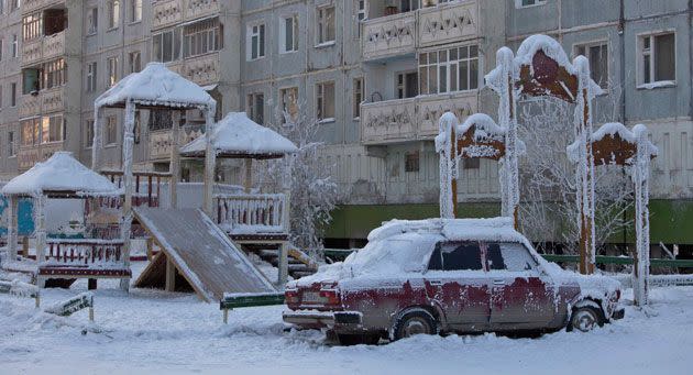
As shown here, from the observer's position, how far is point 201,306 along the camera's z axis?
22.2m

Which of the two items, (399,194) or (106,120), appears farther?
(106,120)

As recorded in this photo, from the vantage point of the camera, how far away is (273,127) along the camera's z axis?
141 ft

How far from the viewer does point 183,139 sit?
4522cm

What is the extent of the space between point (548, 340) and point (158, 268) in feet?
45.0

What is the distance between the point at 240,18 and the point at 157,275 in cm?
1991

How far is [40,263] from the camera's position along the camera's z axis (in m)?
24.9

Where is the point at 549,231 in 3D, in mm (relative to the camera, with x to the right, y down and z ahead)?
(5775, 1252, 33312)

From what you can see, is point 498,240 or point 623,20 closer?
point 498,240

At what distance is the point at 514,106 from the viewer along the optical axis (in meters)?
20.3

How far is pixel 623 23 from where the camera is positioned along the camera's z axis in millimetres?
31797

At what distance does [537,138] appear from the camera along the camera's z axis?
32938 millimetres

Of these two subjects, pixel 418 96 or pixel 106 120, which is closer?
pixel 418 96

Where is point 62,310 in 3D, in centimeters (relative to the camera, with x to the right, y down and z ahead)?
(-427, 185, 1758)

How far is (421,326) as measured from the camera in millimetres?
15461

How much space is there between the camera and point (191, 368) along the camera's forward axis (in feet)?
43.4

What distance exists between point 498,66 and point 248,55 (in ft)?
85.6

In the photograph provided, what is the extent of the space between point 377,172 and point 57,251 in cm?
1646

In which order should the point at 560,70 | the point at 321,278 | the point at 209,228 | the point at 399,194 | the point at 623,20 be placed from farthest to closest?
1. the point at 399,194
2. the point at 623,20
3. the point at 209,228
4. the point at 560,70
5. the point at 321,278

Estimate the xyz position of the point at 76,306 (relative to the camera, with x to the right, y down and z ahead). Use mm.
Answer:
(-4044, 1779, 17531)

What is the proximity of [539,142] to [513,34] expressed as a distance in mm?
3697

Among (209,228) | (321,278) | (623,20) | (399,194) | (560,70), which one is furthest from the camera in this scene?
(399,194)

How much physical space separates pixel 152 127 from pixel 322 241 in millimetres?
10791
